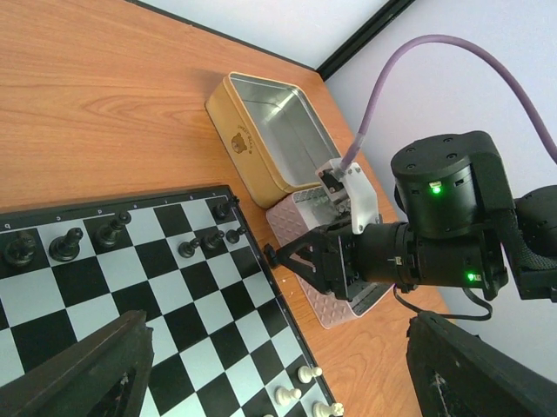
<question>Note to self: check how much farther the spot at pixel (388, 103) is from the camera than the spot at pixel (144, 360).</question>
<answer>72.9 centimetres</answer>
<question>What's the range from the camera to the gold-sided tin @ (271, 130)?</question>
<answer>55.6 centimetres</answer>
<question>Checking: how far is the spot at pixel (372, 182) from my camera right now?</question>
<answer>74.7 centimetres</answer>
